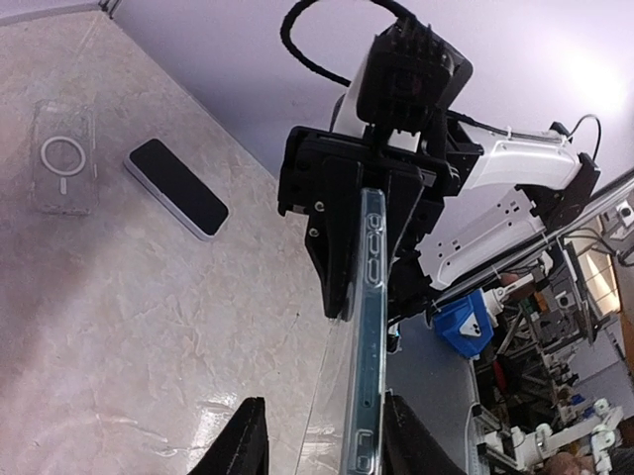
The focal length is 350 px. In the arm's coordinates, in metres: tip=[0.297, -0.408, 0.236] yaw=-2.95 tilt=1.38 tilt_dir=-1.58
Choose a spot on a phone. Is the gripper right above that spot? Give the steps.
Phone: pixel (153, 163)
Spot straight below the gripper: (322, 411)
Gap right in the image: about -0.077 m
Gap up in the image: about 0.319 m
Image right, in the arm's axes = (cos(yaw), sin(yaw)) = (cos(-2.95), sin(-2.95)) = (-0.982, -0.190)
Image up, in the arm's axes = (-sin(yaw), cos(yaw)) = (0.190, -0.982)
Move = gap right * image right + gap up * image up = -0.077 * (-0.982, -0.190) + 0.319 * (0.190, -0.982) = (0.136, -0.299) m
New position = tip + move = (0.297, -0.408) + (0.136, -0.299) = (0.433, -0.707) m
Distance to move = sqrt(0.136^2 + (-0.299)^2) = 0.328 m
Lined up (within 0.02 m)? 0.328 >= 0.02, so no
